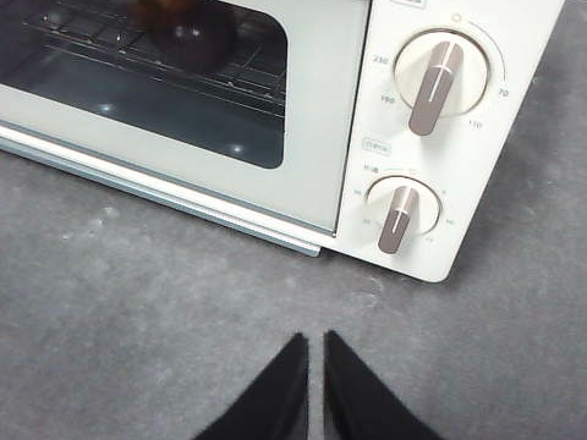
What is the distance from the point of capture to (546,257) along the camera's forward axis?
1.148ft

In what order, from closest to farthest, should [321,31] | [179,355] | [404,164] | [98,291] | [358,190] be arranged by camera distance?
[321,31] → [404,164] → [358,190] → [179,355] → [98,291]

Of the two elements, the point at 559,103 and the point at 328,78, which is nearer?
the point at 328,78

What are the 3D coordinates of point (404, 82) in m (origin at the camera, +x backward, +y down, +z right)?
(-0.218, -0.055, 0.044)

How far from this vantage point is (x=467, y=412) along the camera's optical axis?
0.281m

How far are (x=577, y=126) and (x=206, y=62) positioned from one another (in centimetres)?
31.6

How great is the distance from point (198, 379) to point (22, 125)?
7.73 inches

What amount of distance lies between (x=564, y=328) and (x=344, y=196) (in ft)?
0.509

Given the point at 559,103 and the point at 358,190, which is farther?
the point at 559,103

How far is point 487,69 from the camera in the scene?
202 mm

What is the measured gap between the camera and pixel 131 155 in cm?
33.2

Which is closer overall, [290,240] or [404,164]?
[404,164]

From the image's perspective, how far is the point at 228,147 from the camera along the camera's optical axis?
31.0cm

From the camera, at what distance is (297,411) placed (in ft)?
0.314

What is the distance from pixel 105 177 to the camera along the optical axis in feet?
1.145

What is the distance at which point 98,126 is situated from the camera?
325 mm

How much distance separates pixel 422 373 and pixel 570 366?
8.3cm

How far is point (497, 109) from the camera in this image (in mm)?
212

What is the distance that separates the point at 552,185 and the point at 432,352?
0.176 meters

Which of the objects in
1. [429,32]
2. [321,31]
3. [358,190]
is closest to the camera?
[429,32]

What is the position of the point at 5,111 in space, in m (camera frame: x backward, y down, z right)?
(-0.350, -0.067, -0.178)

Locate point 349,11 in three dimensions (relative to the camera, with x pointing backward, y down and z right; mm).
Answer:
(-211, -80, 21)

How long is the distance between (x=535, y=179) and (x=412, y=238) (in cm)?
17.0
